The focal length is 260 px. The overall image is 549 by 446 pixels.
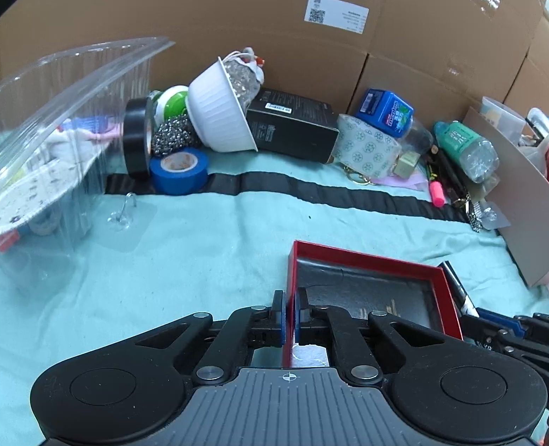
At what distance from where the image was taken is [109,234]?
18.4 centimetres

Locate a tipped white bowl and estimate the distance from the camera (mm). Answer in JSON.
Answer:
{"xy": [220, 111], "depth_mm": 225}

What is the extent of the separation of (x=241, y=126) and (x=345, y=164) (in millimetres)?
131

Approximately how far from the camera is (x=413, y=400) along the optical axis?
4.3 centimetres

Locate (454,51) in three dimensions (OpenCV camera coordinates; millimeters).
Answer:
(281, -278, 277)

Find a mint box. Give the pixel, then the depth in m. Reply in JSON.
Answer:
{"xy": [386, 112], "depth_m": 0.306}

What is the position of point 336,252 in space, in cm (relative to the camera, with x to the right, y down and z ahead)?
(4.4, 2.1, 18.2)

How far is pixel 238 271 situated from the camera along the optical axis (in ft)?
0.61

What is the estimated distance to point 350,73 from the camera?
320 millimetres

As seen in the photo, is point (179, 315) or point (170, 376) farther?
point (179, 315)

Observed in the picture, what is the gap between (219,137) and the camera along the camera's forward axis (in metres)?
0.25

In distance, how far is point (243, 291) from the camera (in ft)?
0.57

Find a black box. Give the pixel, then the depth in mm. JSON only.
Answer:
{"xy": [294, 125], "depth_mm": 267}

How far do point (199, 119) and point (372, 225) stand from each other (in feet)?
0.65

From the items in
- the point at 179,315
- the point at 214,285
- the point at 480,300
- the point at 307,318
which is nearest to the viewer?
the point at 307,318

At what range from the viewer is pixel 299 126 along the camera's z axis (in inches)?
10.54

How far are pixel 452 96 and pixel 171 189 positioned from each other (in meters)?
0.46

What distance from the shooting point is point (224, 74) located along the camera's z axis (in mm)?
215

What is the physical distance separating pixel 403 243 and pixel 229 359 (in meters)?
0.23

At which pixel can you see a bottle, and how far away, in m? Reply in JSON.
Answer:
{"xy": [467, 149], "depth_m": 0.278}

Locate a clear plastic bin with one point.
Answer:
(66, 111)

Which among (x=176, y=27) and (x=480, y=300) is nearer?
(x=480, y=300)
